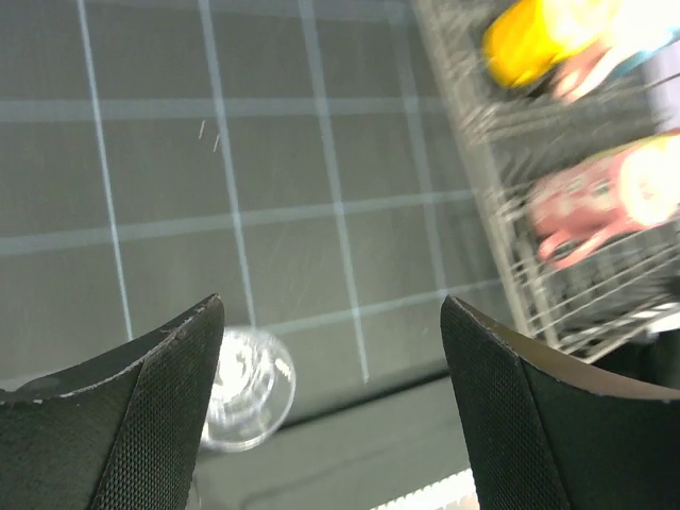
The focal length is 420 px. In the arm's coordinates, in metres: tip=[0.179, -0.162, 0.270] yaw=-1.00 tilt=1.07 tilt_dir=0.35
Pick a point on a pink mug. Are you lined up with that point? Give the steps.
Pink mug: pixel (622, 190)
Where the gripper would land, going straight down: (232, 315)
Offset right in the picture ≈ 0.348 m
Offset up in the picture ≈ 0.119 m
Picture right, in the arm's axes = (cos(yaw), sin(yaw)) = (cos(-1.00), sin(-1.00)) = (0.540, -0.841)
Picture up, in the arm's axes = (-sin(yaw), cos(yaw)) = (0.841, 0.540)
Move = offset right · picture right + offset up · picture up = 0.348 · (0.540, -0.841) + 0.119 · (0.841, 0.540) = (0.288, -0.228) m
Target = tip + move = (0.179, -0.162) + (0.288, -0.228) = (0.467, -0.390) m
Distance to move = √(0.288² + (-0.228)²) = 0.367 m
Lined up (within 0.02 m)? 0.367 ≥ 0.02, so no
